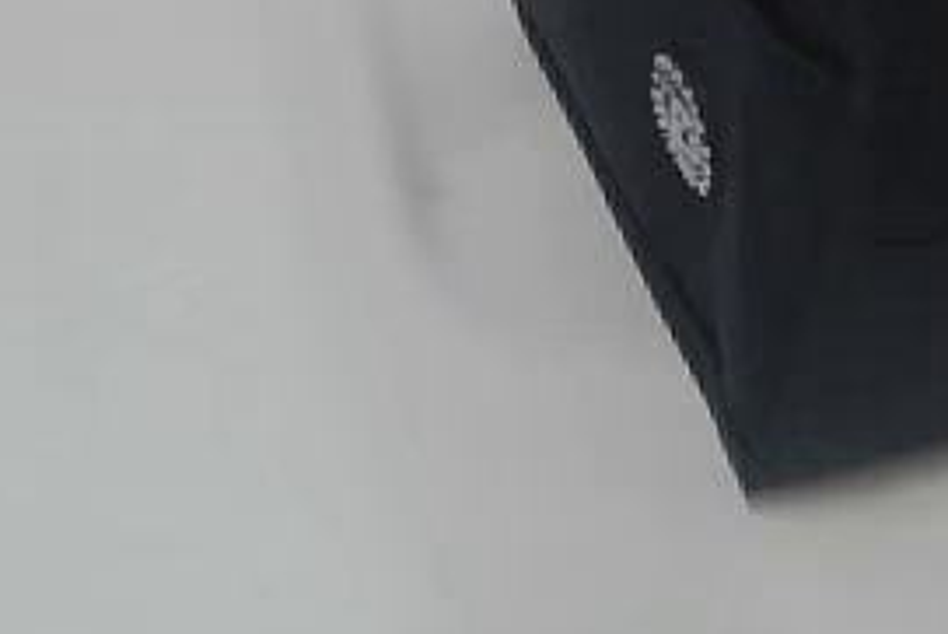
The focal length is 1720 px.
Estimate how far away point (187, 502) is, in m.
0.44
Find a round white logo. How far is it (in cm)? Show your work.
Position in the image: (680, 120)
Endpoints: (661, 53), (702, 195)
Apparent size = sqrt((702 - 661)^2 + (195 - 53)^2) = 148 px
Actual size: about 3.4 cm
Depth = focal length * actual size / apparent size = 1720 * 3.4 / 148 = 39.5 cm
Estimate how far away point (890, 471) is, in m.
0.43
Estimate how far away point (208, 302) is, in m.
0.48
